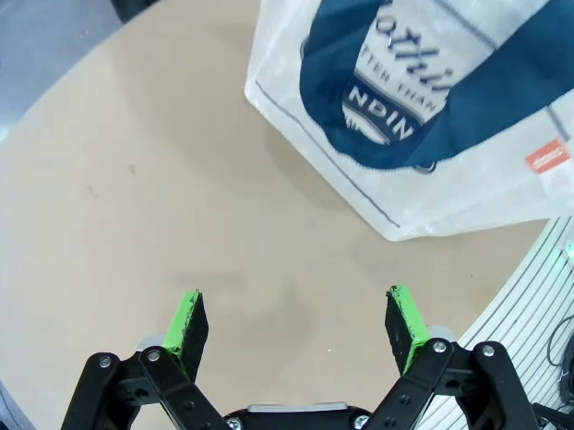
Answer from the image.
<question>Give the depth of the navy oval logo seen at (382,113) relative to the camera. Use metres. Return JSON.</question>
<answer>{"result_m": 0.240}</answer>
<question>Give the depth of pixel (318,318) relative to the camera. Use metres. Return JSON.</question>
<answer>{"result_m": 0.349}</answer>
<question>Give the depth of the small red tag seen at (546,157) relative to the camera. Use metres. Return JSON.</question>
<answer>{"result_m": 0.153}</answer>
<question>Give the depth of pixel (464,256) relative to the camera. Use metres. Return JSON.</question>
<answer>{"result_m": 0.364}</answer>
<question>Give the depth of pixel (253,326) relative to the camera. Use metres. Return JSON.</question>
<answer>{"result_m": 0.345}</answer>
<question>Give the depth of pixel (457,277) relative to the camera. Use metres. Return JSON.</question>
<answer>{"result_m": 0.361}</answer>
